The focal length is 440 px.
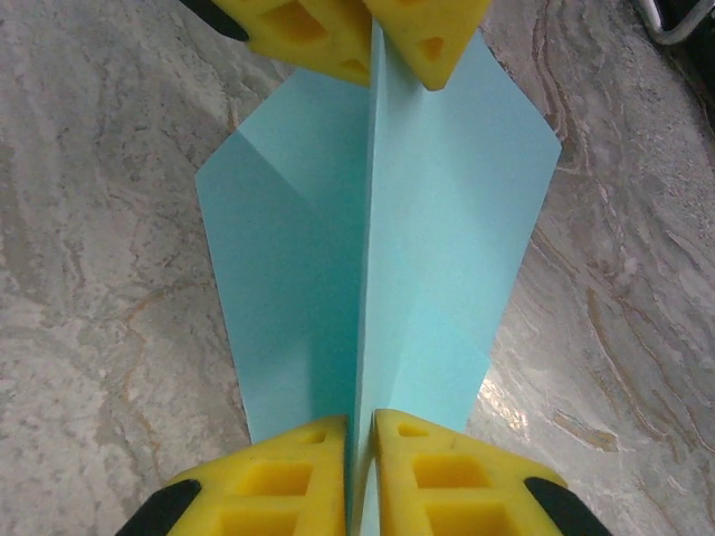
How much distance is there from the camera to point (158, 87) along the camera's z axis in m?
0.124

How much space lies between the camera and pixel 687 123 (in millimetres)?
223

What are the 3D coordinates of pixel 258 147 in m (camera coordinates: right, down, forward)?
(-0.029, -0.035, 0.127)

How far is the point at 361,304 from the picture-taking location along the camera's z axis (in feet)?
0.308

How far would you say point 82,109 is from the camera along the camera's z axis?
0.374 ft

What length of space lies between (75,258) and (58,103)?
0.044 m

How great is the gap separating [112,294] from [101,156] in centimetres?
3.8

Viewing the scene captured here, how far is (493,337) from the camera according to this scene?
13.2 centimetres

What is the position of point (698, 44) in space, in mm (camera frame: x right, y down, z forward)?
(180, -119, 229)

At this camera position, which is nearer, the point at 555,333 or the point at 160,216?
the point at 160,216

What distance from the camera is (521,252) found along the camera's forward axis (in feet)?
0.489

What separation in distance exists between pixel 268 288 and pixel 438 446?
0.192ft

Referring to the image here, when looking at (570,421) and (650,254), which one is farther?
(650,254)

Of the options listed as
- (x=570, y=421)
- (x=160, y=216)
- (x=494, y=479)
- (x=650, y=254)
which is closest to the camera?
(x=494, y=479)

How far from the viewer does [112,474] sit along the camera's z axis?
8.8 centimetres

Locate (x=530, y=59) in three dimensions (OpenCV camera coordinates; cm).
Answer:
(7.7, -9.4, 19.4)

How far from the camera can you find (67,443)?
0.088 m

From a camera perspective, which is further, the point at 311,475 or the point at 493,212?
the point at 493,212

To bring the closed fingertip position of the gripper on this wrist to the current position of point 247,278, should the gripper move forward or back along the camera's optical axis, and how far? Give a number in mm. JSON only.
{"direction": "forward", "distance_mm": 18}

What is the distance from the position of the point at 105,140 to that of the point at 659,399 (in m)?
0.189

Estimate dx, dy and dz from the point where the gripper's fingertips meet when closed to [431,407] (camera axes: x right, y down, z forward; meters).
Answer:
(0.018, 0.001, 0.022)

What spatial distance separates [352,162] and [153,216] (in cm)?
5.9

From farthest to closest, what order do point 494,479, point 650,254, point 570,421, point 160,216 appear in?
point 650,254 → point 570,421 → point 160,216 → point 494,479

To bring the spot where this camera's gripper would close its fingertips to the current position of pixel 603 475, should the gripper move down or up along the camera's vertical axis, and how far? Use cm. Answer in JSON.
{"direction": "down", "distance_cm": 2.6}

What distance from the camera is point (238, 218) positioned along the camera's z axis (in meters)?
0.117

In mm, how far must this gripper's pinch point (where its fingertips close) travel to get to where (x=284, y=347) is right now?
29

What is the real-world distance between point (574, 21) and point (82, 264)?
0.246 m
